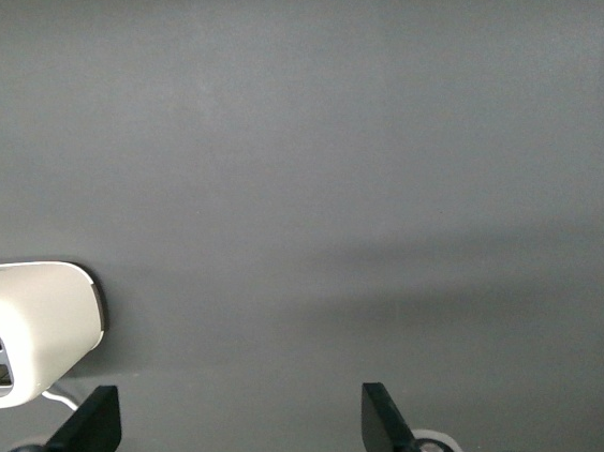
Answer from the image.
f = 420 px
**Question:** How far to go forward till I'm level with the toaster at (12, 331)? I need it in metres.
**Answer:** ~0.26 metres

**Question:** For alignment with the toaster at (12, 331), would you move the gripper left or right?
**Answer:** left

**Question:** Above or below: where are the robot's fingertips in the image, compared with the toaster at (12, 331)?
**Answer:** below

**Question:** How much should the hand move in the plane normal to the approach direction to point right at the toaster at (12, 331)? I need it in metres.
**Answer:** left by 0.25 metres and down by 0.04 metres

